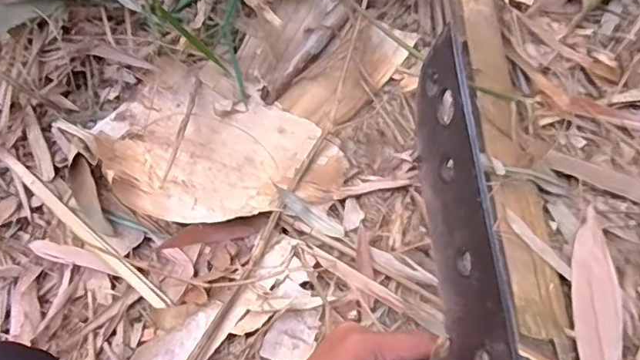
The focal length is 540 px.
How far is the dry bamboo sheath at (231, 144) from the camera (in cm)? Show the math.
Endpoints: (88, 146), (337, 148)
Physical span ~ 37.0 cm
Apparent span = sqrt((337 - 88)**2 + (148 - 146)**2) = 249 px
Depth = focal length * physical span / apparent span = 540 * 37.0 / 249 = 80.2 cm
